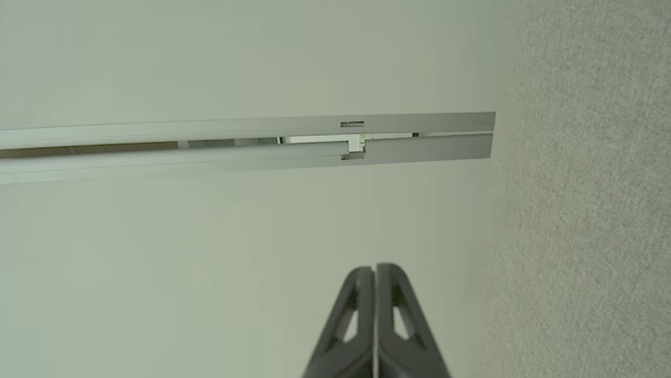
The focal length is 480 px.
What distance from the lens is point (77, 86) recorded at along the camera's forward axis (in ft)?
2.335

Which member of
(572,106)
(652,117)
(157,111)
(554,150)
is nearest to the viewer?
(652,117)

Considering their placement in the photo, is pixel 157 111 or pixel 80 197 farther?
pixel 80 197

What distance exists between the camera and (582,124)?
245 millimetres

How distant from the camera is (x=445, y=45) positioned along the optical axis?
68.4 cm

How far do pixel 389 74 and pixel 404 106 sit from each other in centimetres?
5.2

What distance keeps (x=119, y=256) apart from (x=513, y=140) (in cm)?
71.6

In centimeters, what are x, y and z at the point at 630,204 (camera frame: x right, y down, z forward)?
(13.0, 0.7, 20.2)

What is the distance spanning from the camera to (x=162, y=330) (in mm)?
907

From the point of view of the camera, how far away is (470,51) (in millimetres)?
688

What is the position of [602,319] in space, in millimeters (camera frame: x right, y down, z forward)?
(131, 64, 221)

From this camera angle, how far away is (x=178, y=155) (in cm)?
75.0

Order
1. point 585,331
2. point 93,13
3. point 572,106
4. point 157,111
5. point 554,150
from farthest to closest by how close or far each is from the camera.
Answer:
point 157,111 → point 93,13 → point 554,150 → point 572,106 → point 585,331

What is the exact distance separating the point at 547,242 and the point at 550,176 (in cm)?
4.0

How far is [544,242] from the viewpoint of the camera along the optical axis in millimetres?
287

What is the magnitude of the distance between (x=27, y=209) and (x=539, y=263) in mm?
808

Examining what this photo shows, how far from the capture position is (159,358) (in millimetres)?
939

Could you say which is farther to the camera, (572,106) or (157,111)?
(157,111)

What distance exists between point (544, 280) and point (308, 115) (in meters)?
0.502

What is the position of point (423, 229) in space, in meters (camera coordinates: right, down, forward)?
(0.153, 0.071, 0.812)

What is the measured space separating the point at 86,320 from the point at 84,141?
371 mm

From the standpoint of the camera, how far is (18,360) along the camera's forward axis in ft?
3.090

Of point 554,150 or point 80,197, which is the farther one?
point 80,197
